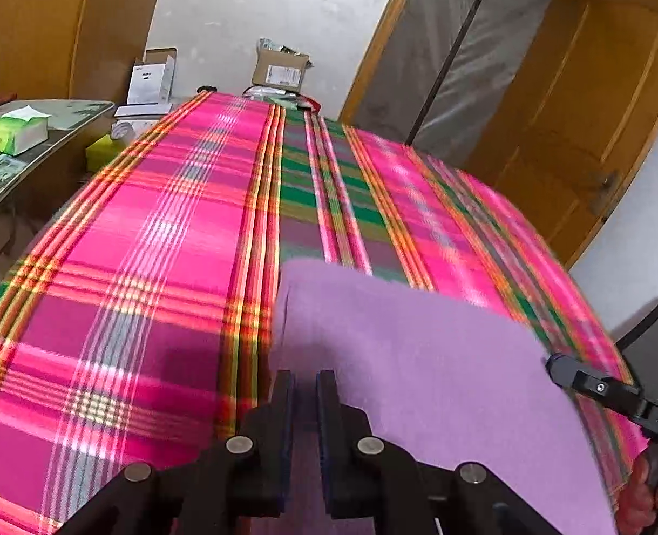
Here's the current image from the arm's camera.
**How much distance separates the camera from the plaid-covered desk at (123, 292)?
Options: 0.33 meters | 0.64 meters | 0.17 meters**
0.17 meters

**how far apart the plaid-covered desk at (123, 292) and the purple cloth at (420, 390)
Options: 0.26 meters | 0.17 meters**
0.17 meters

**Give the range difference of the point at (267, 120) relative to the purple cloth at (420, 390).
Options: 0.56 meters | 0.91 meters | 0.34 meters | 0.21 meters**
0.34 meters

**How much more remote from the camera is the point at (468, 107) than the point at (192, 252)?
Options: 1.98 meters | 1.40 meters**
1.40 meters

**Which lies at a shorter distance from the camera: the point at (41, 291) or the point at (591, 235)?
Options: the point at (41, 291) | the point at (591, 235)**
the point at (41, 291)

